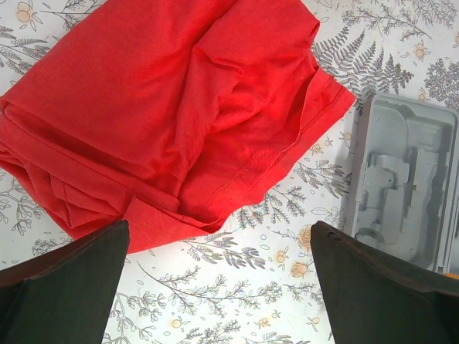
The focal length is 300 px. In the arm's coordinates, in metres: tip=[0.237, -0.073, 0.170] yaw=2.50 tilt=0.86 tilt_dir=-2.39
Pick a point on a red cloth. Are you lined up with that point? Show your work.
Red cloth: at (168, 111)
Spot straight below the gripper: (189, 202)
Gap right in the picture ~ -0.020 m
Gap up in the picture ~ 0.084 m
Picture right, in the arm's axes = (cos(yaw), sin(yaw)) = (cos(2.50), sin(2.50)) = (-0.801, 0.598)
Picture up, in the arm's axes = (-sin(yaw), cos(yaw)) = (-0.598, -0.801)
Move = gap right * picture right + gap up * picture up = -0.020 * (-0.801, 0.598) + 0.084 * (-0.598, -0.801) = (-0.034, -0.079) m
New position = tip + move = (0.237, -0.073) + (-0.034, -0.079) = (0.203, -0.152) m
Length of the move = sqrt((-0.034)**2 + (-0.079)**2) = 0.086 m
Lined up (within 0.02 m)? 0.086 >= 0.02, so no
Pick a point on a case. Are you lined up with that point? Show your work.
Case: at (408, 207)
Spot straight below the gripper: (189, 202)
Gap right in the picture ~ 0.257 m
Gap up in the picture ~ -0.010 m
Picture right, in the arm's axes = (cos(yaw), sin(yaw)) = (cos(2.50), sin(2.50)) = (-0.801, 0.598)
Picture up, in the arm's axes = (-sin(yaw), cos(yaw)) = (-0.598, -0.801)
Move = gap right * picture right + gap up * picture up = 0.257 * (-0.801, 0.598) + (-0.010) * (-0.598, -0.801) = (-0.200, 0.162) m
New position = tip + move = (0.237, -0.073) + (-0.200, 0.162) = (0.037, 0.089) m
Length of the move = sqrt((-0.200)**2 + 0.162**2) = 0.257 m
Lined up (within 0.02 m)? 0.257 >= 0.02, so no
